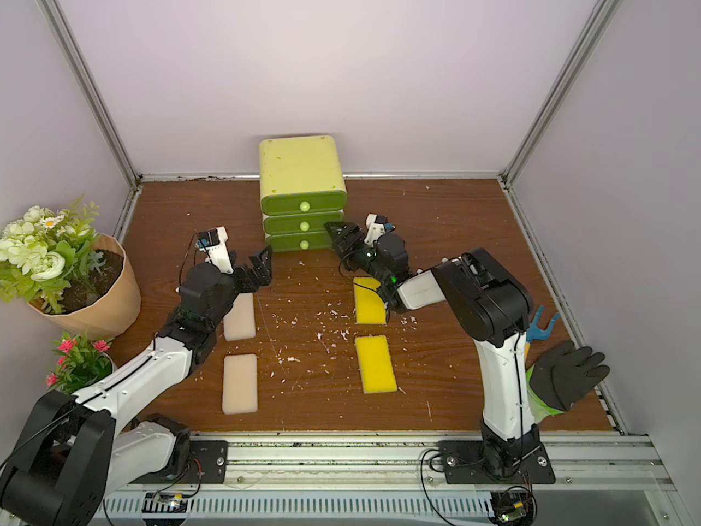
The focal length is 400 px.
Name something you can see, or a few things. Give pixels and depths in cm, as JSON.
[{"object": "white flower bouquet", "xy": [36, 256], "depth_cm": 66.9}, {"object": "aluminium front rail", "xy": [260, 464], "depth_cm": 76.3}, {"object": "tan paper flower pot", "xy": [116, 312], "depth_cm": 79.2}]
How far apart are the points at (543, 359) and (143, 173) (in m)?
1.21
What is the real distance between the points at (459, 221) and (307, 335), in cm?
55.6
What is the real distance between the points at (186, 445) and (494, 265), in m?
0.59
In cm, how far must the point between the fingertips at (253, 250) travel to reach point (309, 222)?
18.4
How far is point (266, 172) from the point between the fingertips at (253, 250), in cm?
20.2
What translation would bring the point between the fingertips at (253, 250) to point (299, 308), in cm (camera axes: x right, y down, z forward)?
10.0, 15.0, 11.2
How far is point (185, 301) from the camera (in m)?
0.64
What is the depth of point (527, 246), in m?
1.08
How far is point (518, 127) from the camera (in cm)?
112.1
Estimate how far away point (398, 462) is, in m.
0.76
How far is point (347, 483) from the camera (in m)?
0.74
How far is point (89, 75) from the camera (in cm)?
99.1
